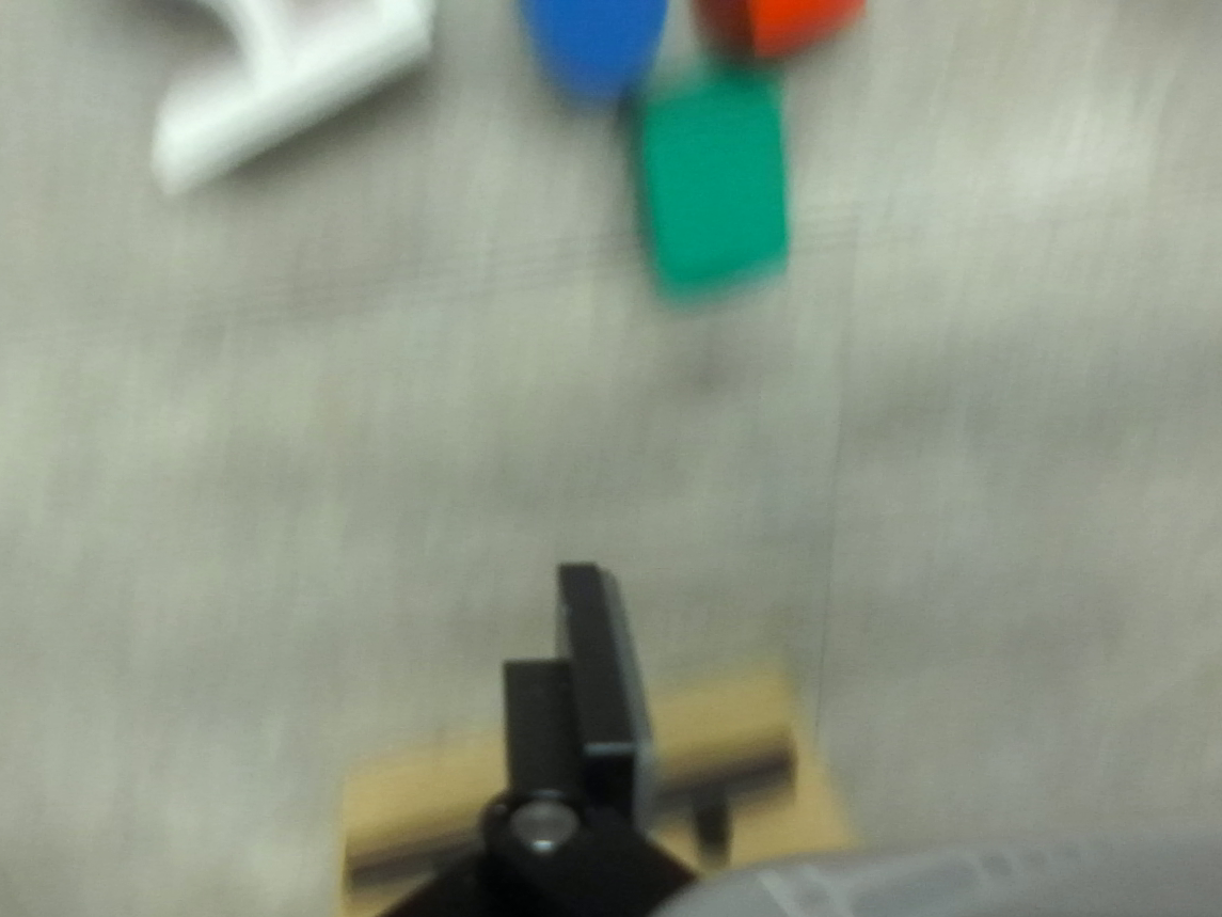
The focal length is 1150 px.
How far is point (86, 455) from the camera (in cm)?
33.0
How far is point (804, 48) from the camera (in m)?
0.277
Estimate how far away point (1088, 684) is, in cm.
41.5
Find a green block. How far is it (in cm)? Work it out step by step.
Location: (712, 142)
Edge pixels: (705, 77), (721, 286)
Size in the image = sqrt((721 - 705)^2 + (286 - 77)^2) = 210 px
Physical size ≈ 4.7 cm
Distance from the camera = focal length * physical size / size in the image = 1150 * 4.7 / 210 = 25.7 cm
